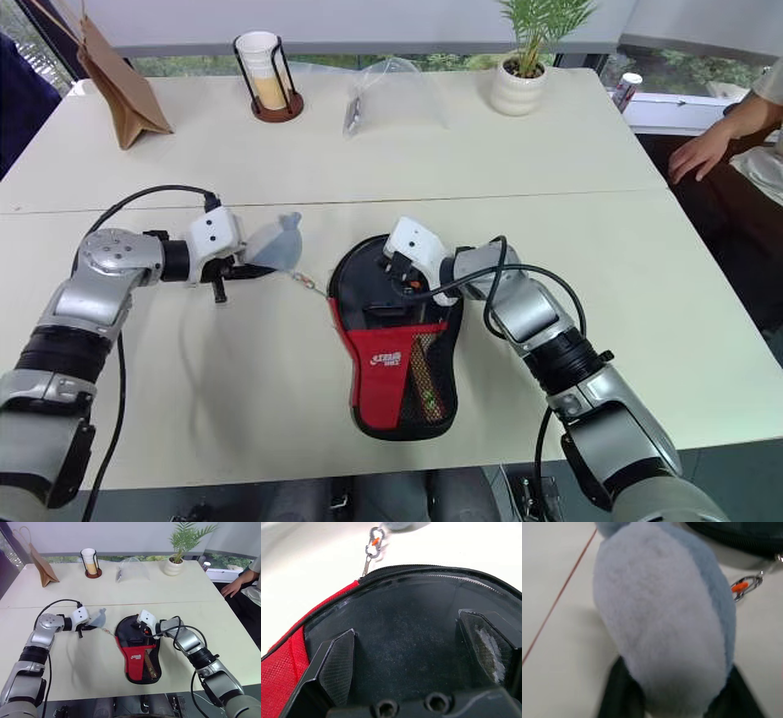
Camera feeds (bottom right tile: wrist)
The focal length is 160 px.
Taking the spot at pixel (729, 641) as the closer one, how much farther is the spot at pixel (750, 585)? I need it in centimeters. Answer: 5.4
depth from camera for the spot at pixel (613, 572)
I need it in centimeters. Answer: 6.1
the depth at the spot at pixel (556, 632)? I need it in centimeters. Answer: 13.5
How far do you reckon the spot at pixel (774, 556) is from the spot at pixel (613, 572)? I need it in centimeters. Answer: 11.7
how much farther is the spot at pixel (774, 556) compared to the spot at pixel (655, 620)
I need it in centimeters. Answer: 5.8
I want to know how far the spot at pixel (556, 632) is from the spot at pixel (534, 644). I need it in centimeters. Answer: 2.3
